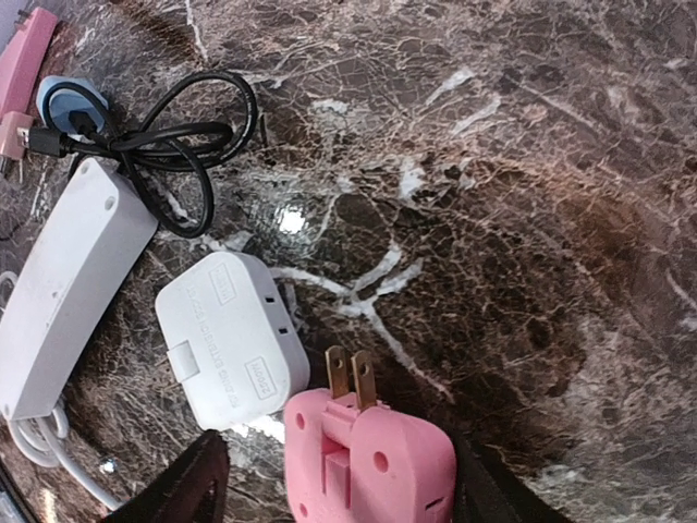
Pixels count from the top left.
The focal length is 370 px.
Q: If a wiper moved rightward across the whole photo, which would it pass later, the pink adapter near [366, 462] or the white power strip near [98, 229]?
A: the pink adapter
Q: In OpenGL-style texture coordinates with v = 0 at the bottom of the image, which has the smaller v, the pink adapter near [366, 462] or the white power strip near [98, 229]?
A: the pink adapter
Q: If this image were projected onto a thin translucent screen, which side of the pink adapter near [366, 462] would the white power strip near [98, 229] seem to be on, left or right, to someone standing behind the screen?
A: right
Q: Suppose a leash fixed at the camera lets a toy go as far as the white power strip near [98, 229] at most. Could the toy get to the pink adapter near [366, 462]?
A: yes
